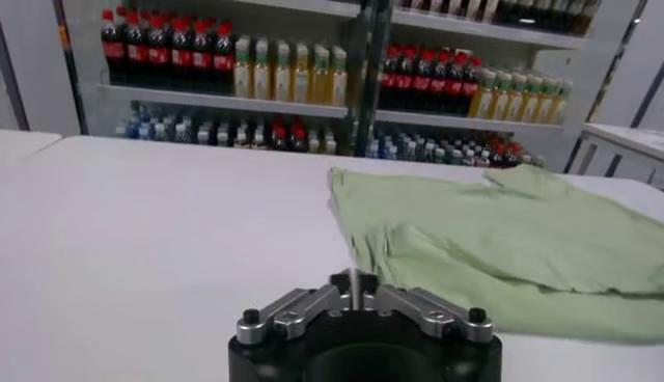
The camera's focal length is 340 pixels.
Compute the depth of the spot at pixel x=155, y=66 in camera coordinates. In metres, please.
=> Maybe 1.173 m.
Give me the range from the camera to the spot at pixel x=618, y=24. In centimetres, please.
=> Somewhere near 129.2 cm.
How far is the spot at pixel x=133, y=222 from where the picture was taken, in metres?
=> About 0.398 m.
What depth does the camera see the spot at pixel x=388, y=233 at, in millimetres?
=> 443 mm.
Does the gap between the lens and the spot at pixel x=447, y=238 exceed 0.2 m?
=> Yes
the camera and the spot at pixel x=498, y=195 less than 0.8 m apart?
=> Yes
